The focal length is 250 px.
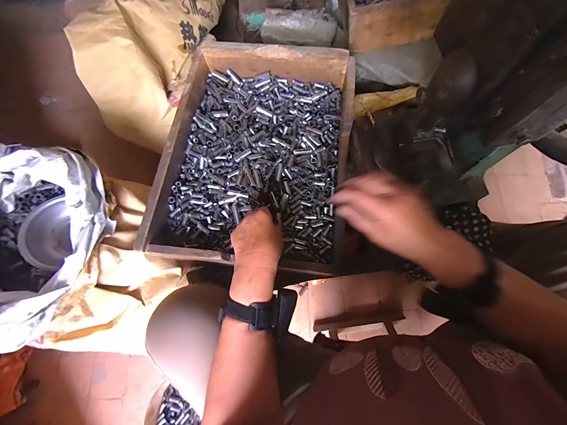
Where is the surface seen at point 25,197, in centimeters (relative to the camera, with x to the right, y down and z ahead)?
(-57.2, -3.2, 55.7)

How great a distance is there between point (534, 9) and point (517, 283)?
28.5cm

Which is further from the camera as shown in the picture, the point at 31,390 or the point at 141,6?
the point at 31,390

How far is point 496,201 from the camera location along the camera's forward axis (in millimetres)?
868

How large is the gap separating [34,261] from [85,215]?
0.16 m

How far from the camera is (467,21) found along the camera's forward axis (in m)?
0.29

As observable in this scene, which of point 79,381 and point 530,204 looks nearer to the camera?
point 79,381

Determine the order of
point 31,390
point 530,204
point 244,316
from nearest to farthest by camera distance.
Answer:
point 244,316 → point 31,390 → point 530,204

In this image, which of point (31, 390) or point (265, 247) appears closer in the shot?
point (265, 247)

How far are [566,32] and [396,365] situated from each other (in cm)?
36.5

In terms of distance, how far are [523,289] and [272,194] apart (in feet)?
1.28

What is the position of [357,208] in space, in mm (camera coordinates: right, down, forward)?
(96, -5, 322)

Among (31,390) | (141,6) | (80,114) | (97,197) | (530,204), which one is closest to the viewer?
(97,197)

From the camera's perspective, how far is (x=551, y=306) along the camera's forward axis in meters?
0.29

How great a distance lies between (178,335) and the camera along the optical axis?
38.9 cm

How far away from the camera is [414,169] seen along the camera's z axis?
0.48m

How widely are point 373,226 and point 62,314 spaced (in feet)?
1.76

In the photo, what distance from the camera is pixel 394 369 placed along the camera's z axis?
30.4 cm

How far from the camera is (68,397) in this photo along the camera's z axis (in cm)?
76.5

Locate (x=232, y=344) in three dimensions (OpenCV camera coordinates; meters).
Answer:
(-0.066, 0.171, 0.325)

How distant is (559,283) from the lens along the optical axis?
422 mm

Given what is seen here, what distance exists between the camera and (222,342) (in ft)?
1.09

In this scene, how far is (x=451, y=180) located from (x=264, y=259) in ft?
1.26
